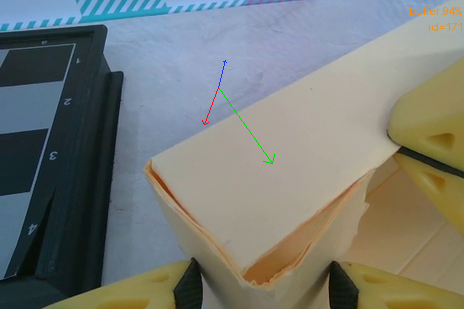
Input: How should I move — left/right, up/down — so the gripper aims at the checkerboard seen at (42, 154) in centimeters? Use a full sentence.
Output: In the plane perpendicular to the gripper's axis, the tool must move to align with the checkerboard seen at (42, 154) by 10.7 centimeters to the left and 0.4 centimeters up.
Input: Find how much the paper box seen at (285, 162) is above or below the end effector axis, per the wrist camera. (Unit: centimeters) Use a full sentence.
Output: In end-effector coordinates, the vertical delta from the gripper's pointing axis to the paper box seen at (285, 162) is 3.5 centimeters up.
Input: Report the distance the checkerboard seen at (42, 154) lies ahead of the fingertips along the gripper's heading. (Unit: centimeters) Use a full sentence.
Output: The approach depth from the fingertips to the checkerboard seen at (42, 154) is about 7.4 centimeters.
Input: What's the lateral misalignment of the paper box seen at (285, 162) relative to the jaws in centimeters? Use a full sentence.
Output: The horizontal offset in the image from the tool tip to the paper box seen at (285, 162) is 0.5 centimeters to the right.
